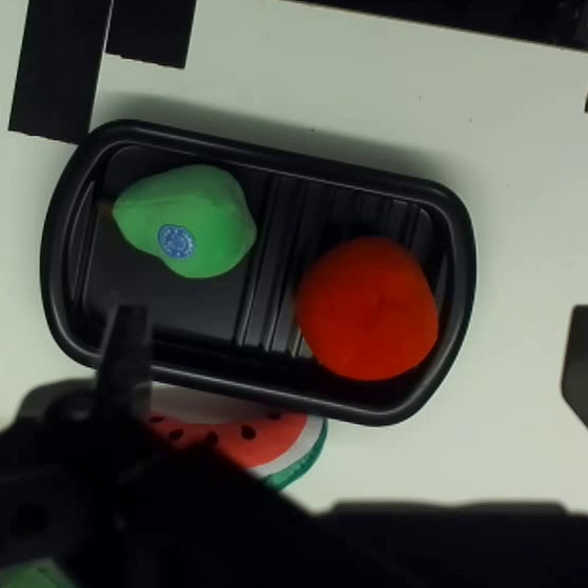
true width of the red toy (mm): 76
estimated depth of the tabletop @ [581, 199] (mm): 474
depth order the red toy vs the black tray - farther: black tray
